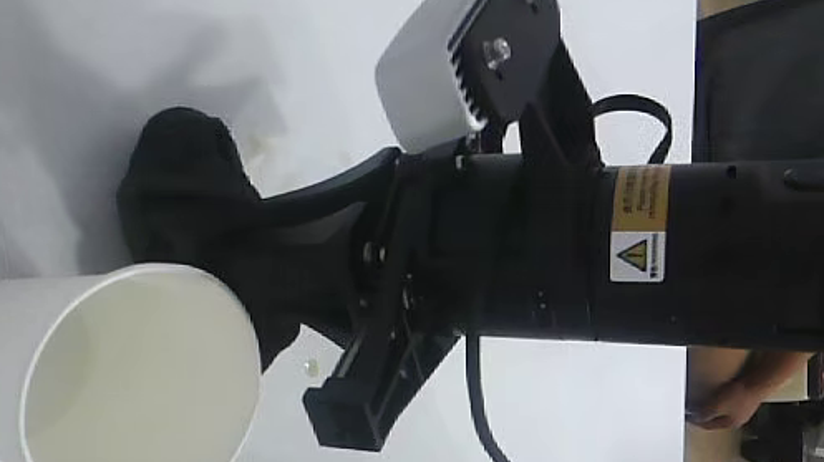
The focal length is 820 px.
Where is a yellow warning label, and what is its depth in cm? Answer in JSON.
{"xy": [640, 226], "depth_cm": 21.8}
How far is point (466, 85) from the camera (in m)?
0.205
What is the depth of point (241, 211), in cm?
26.3
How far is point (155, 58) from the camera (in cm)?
29.9
